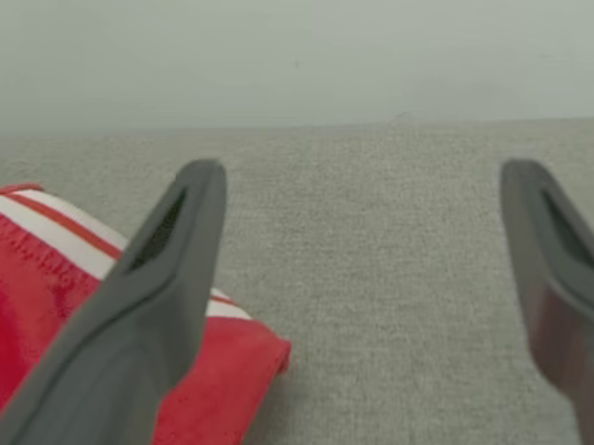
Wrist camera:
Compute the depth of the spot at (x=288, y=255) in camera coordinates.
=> 30.0 centimetres
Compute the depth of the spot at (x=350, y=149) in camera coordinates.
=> 39.0 centimetres
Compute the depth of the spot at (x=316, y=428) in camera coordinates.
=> 22.8 centimetres
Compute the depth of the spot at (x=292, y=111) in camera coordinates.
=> 62.1 centimetres
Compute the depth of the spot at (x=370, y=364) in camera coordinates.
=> 24.7 centimetres
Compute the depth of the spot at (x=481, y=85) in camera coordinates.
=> 58.4 centimetres
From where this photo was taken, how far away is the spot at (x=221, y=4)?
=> 57.1 centimetres
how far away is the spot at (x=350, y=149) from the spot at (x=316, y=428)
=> 19.5 centimetres
